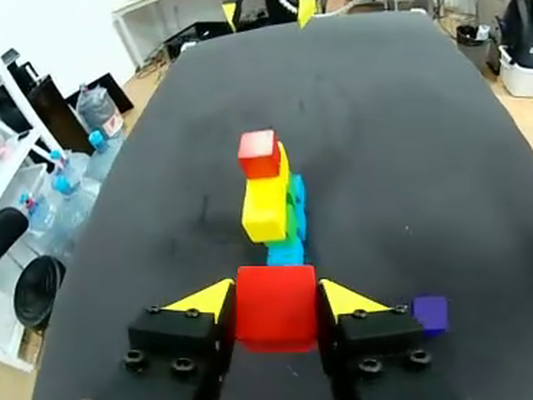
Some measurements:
Approaching the red cube located at (258,151) to sweep it over to the purple cube located at (428,310): come at it from the left or right, in camera terms?
Left.
From the viewpoint of someone facing the lens, which side is the purple cube located at (428,310) on when compared to the red cube located at (258,151), left or right?
Left.
If the gripper ignored the item closer to the image's top edge, which of the red cube located at (258,151) or the purple cube located at (428,310) would it pick?
The purple cube.
